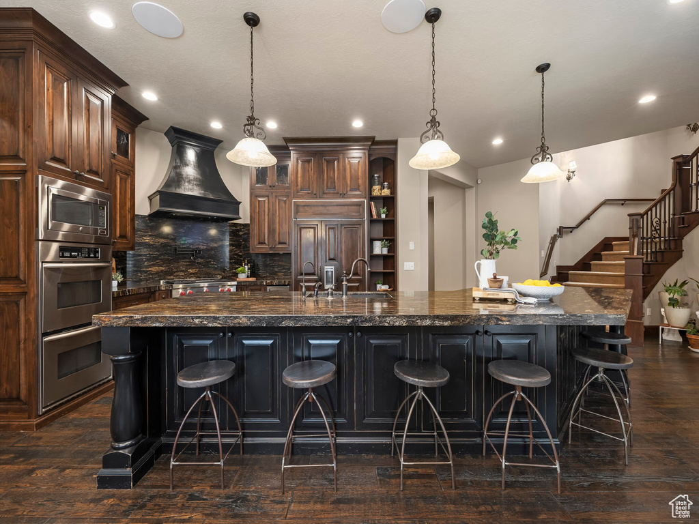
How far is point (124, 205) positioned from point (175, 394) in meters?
2.89

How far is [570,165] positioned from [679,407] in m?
5.62

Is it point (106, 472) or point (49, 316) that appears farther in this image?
point (49, 316)

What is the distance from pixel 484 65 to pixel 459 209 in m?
3.71

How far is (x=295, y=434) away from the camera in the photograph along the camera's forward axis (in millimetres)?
1861

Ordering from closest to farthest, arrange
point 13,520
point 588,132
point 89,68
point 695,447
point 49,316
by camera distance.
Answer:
1. point 13,520
2. point 695,447
3. point 49,316
4. point 89,68
5. point 588,132

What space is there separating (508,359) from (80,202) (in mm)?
3643

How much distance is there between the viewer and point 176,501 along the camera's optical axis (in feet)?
4.89

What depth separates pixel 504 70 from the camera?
2764 mm

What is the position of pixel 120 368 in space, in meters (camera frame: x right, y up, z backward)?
(-1.32, -0.61, -1.65)

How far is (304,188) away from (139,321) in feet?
10.4

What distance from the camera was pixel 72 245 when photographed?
96.4 inches

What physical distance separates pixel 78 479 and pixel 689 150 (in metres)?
9.29

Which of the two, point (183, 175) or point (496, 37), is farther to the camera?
point (183, 175)

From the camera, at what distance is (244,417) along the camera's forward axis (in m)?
1.88

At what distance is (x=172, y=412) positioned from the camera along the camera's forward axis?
1878 millimetres

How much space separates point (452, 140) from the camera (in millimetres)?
4379

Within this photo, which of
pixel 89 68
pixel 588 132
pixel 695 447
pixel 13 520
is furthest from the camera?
pixel 588 132

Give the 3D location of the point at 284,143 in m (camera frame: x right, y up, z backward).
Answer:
(-1.02, 1.87, -4.54)

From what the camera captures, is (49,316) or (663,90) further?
(663,90)

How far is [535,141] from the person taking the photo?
4473 millimetres

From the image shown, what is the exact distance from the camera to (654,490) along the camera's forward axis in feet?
5.03

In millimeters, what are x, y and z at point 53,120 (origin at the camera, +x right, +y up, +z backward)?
(-2397, 1148, -2324)
